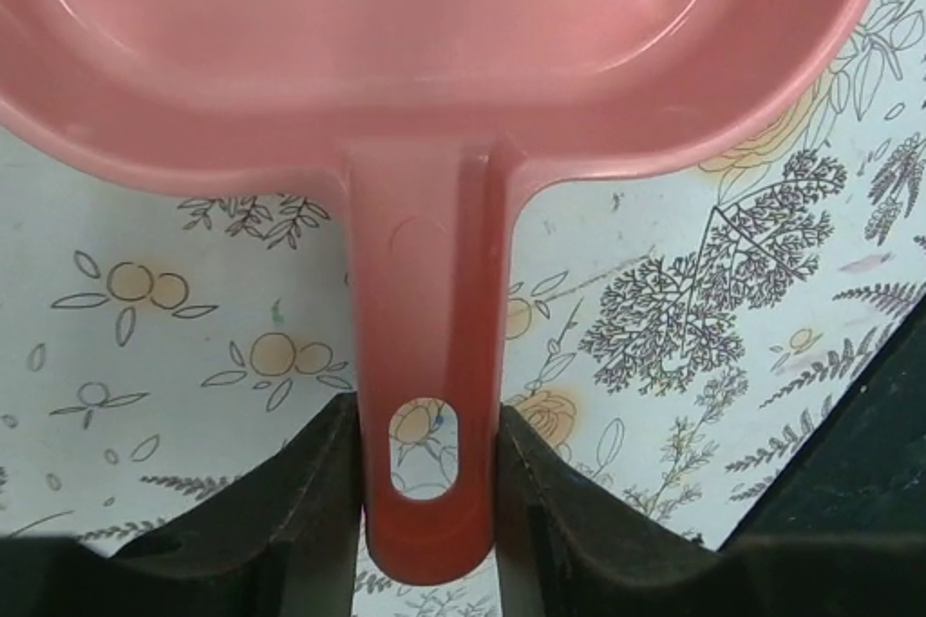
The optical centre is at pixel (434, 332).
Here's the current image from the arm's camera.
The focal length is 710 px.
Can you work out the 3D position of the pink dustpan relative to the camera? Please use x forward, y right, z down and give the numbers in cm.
12.4, -0.4, -4.8

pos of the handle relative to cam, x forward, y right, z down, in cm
10.9, -0.1, -2.0

